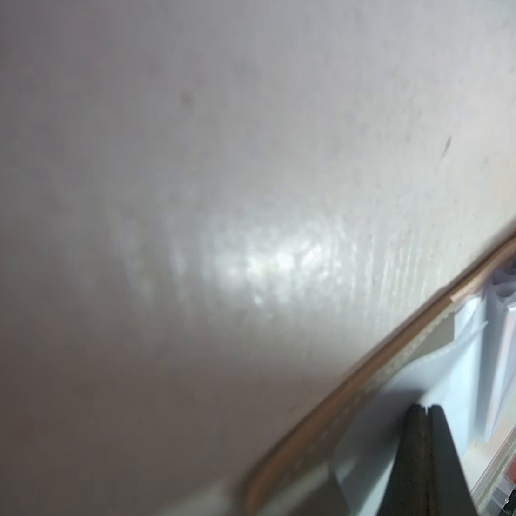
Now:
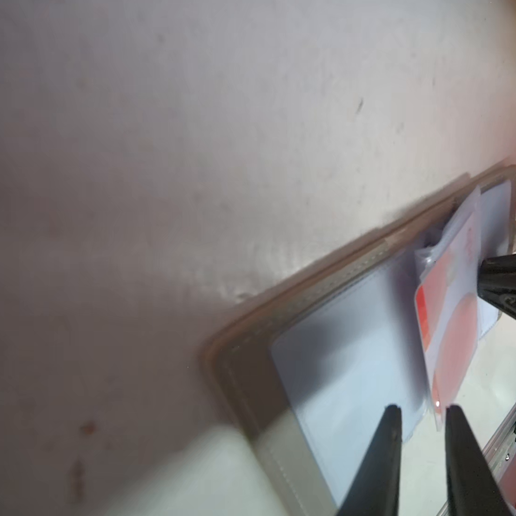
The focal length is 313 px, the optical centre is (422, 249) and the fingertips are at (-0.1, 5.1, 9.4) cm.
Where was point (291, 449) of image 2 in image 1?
out of view
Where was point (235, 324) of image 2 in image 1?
[283, 443]
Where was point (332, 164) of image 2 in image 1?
[407, 226]
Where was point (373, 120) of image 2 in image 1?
[457, 161]
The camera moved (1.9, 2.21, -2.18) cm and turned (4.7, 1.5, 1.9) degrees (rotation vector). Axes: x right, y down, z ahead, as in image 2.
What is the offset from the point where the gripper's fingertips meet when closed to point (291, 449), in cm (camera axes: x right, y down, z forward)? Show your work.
Match in image 1: out of view, so can't triangulate
Depth ≈ 10.3 cm
Right of the camera ≈ -4.3 cm
Down from the camera ≈ 6.2 cm
Offset = (right, down, depth) − fingertips = (-4.3, 6.2, 10.3) − (-0.1, 5.1, 9.4) = (-4.2, 1.1, 0.9) cm
Would the fingertips close on that exact spot? maybe
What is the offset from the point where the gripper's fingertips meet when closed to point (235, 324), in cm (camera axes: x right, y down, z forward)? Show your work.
Match in image 1: (283, 443)
Lens distortion: small
Corrected for the turn = (283, 443) rotated by (-4.7, -1.5, -1.9) degrees = (272, 488)
Shift in y = 488 − 324 = 164 px
Pixels from centre = 488 − 249 = 239 px
Depth = (focal length × move down − pixels from centre × move ahead) / shift = (313 × 2.21 − 239 × (-2.18)) / 164 = (691.73 − (-521.02)) / 164 = 1212.75 / 164 = 7.4 cm
Right of the camera ≈ -4.4 cm
Down from the camera ≈ 1.6 cm
Offset = (right, down, depth) − fingertips = (-4.4, 1.6, 7.4) − (-0.1, 5.1, 9.4) = (-4.3, -3.5, -2.0) cm
Would the fingertips close on that exact spot? no
